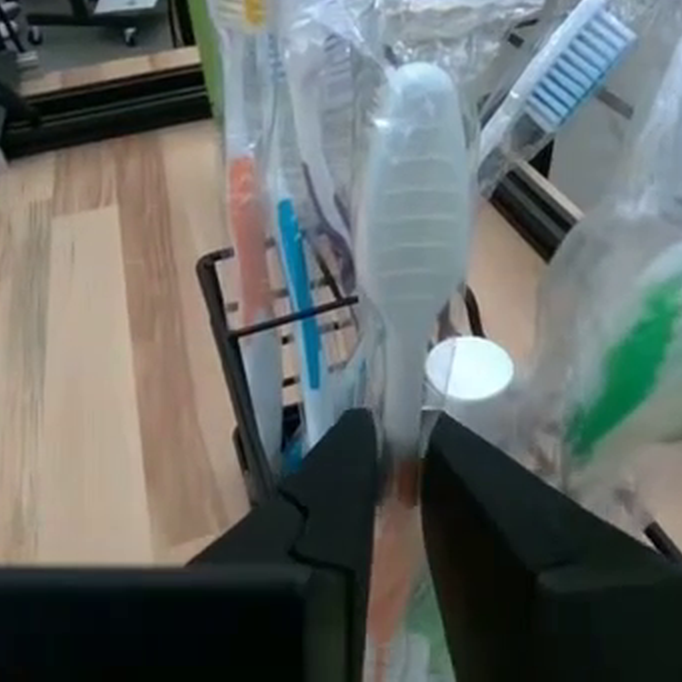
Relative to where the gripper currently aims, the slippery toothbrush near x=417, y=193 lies 0 centimeters right and 4 centimeters up.
